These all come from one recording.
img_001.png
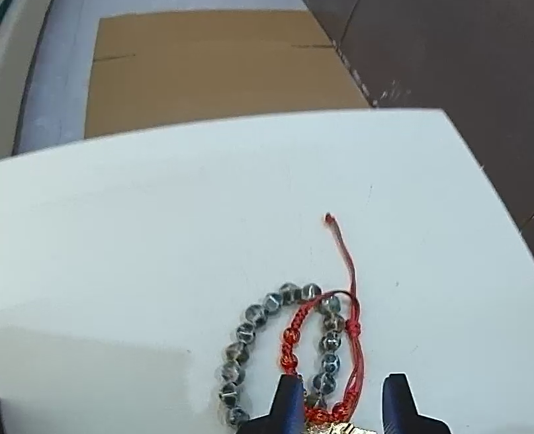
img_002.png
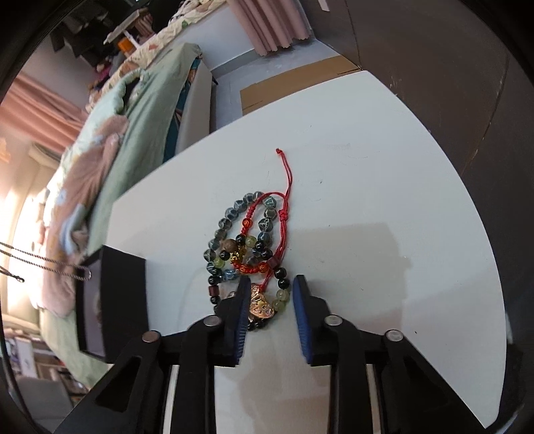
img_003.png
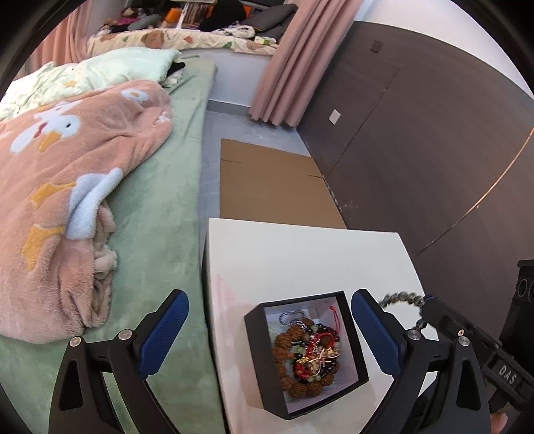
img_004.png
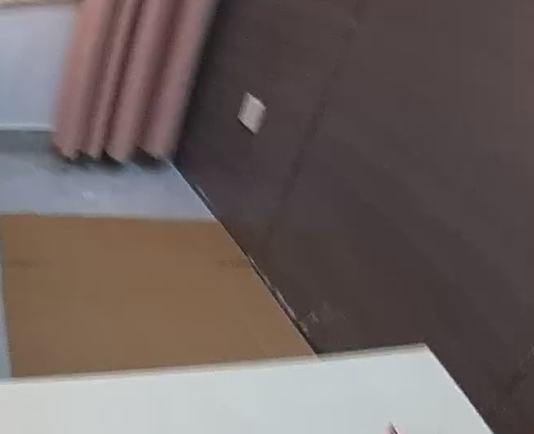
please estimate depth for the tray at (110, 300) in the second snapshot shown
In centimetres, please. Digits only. 14.3
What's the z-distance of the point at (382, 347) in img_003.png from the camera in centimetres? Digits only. 6.8
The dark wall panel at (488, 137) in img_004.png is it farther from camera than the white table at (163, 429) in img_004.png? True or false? true
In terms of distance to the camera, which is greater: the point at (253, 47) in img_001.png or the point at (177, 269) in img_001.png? point at (253, 47) in img_001.png
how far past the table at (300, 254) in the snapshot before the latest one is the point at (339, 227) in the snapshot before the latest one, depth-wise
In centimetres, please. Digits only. 78.0
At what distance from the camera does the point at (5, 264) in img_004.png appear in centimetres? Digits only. 106.1
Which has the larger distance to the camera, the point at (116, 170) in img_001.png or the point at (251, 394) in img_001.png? point at (116, 170) in img_001.png
